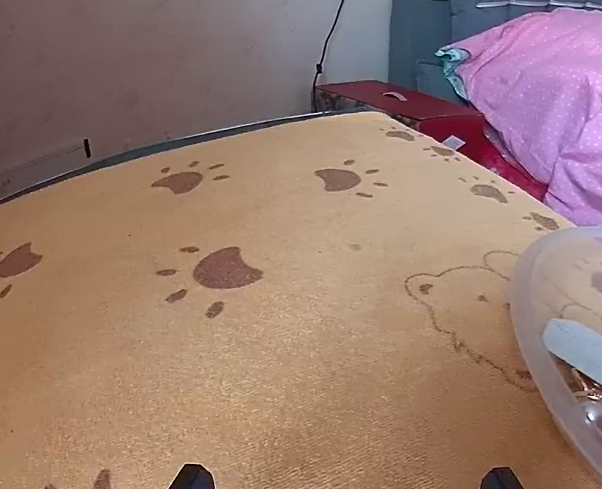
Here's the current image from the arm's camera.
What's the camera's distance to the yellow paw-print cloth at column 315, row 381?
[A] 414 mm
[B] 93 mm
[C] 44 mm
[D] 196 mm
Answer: [D] 196 mm
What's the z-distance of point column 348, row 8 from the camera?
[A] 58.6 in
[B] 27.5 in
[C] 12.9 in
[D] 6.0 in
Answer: [A] 58.6 in
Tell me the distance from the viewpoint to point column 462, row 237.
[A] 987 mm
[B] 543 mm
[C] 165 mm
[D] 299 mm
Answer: [D] 299 mm
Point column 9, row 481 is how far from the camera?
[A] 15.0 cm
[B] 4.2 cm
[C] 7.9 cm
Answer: [A] 15.0 cm
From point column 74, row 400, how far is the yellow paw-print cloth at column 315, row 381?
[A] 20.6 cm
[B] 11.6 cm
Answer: [B] 11.6 cm
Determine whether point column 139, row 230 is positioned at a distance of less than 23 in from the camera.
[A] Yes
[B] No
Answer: [A] Yes
